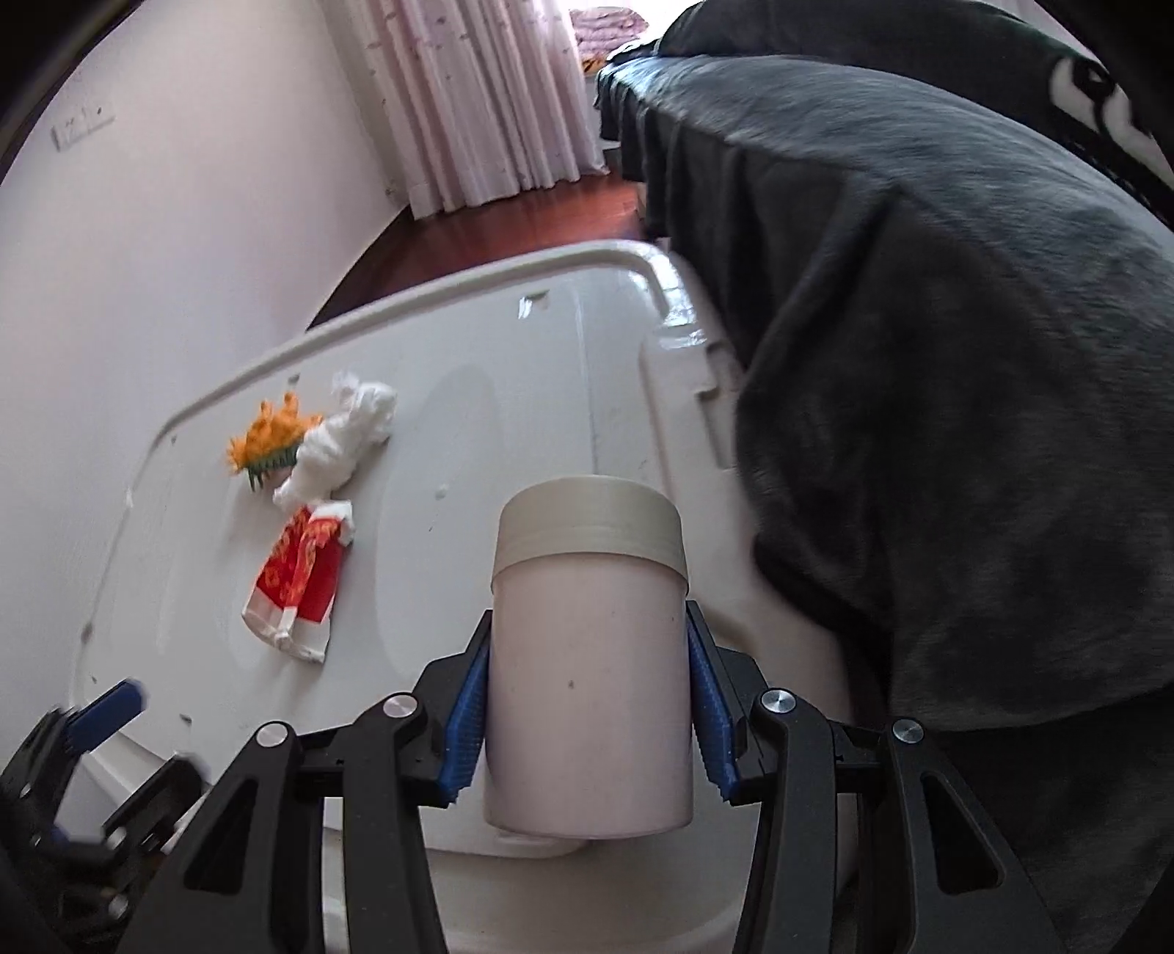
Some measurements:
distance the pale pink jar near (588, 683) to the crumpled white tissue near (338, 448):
212 millimeters
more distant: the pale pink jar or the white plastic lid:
The white plastic lid
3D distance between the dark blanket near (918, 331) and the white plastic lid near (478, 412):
217 millimeters
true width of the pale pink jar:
42 millimeters
